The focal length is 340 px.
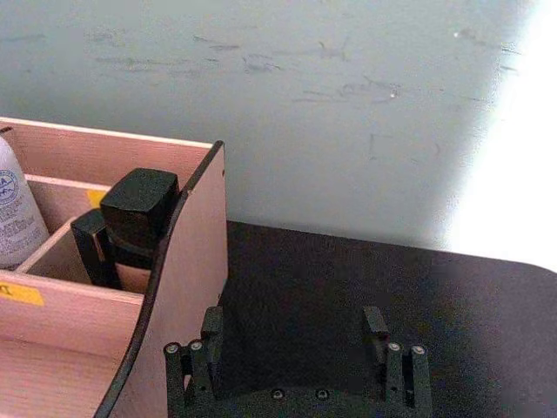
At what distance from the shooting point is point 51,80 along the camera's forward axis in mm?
336

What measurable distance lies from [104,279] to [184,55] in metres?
0.206

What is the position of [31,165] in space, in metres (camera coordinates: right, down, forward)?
(-0.197, -0.036, 0.274)

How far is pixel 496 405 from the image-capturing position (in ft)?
0.790

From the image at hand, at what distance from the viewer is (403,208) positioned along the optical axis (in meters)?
0.364

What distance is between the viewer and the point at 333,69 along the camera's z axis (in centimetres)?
29.2

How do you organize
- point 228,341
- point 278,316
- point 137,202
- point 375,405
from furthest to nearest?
point 278,316 → point 228,341 → point 137,202 → point 375,405

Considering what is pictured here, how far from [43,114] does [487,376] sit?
18.81 inches

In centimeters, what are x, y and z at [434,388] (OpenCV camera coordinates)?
(11.5, 13.1, 24.7)

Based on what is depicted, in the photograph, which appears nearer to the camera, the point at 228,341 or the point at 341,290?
the point at 228,341

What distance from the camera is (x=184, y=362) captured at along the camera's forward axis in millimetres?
135

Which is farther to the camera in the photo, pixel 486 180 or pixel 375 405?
pixel 486 180

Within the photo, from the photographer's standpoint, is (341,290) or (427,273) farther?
(427,273)

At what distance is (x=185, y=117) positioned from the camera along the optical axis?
1.108 ft

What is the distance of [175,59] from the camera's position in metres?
0.306

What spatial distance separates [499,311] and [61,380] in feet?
1.124

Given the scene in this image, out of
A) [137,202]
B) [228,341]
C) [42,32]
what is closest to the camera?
[137,202]

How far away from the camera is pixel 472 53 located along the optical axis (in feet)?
0.889

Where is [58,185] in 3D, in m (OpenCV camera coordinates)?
(-0.136, -0.015, 0.212)

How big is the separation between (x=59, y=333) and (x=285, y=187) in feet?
0.786

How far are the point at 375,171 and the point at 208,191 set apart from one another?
0.623 feet

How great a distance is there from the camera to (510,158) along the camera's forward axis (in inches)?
12.44

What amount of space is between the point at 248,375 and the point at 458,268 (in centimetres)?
23.6
